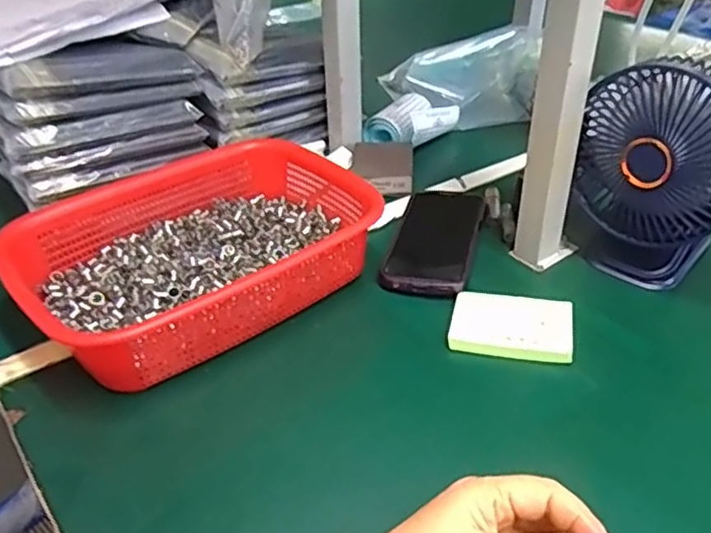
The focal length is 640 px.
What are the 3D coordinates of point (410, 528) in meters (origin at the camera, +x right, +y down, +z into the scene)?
(0.026, 0.124, 0.297)

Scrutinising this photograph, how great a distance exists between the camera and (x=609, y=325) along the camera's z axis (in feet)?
1.710

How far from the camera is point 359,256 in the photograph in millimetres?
588

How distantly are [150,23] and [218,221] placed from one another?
259 mm

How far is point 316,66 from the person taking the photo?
0.753 m

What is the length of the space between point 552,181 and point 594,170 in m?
0.042

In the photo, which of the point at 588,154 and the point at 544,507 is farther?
the point at 588,154

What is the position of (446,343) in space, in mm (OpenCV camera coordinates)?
(72, 61, 507)

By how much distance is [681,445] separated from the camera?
42.4cm

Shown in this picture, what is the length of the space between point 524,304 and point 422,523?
27.8cm

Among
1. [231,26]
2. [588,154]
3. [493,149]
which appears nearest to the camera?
[588,154]

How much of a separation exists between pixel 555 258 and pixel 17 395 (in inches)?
18.44

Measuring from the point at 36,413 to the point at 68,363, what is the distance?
52 mm

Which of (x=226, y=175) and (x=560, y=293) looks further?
(x=226, y=175)

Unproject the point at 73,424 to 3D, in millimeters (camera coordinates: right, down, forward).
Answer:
(-200, 112, 461)

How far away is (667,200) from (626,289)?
0.287 feet

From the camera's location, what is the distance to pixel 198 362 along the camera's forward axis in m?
0.496

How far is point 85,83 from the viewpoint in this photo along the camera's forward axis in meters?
0.643

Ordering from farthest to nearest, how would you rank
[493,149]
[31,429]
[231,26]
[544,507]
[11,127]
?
1. [493,149]
2. [231,26]
3. [11,127]
4. [31,429]
5. [544,507]

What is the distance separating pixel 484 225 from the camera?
25.43 inches

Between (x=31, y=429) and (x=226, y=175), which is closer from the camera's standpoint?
(x=31, y=429)

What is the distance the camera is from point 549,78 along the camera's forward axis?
49.8 cm

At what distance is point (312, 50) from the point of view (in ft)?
2.452
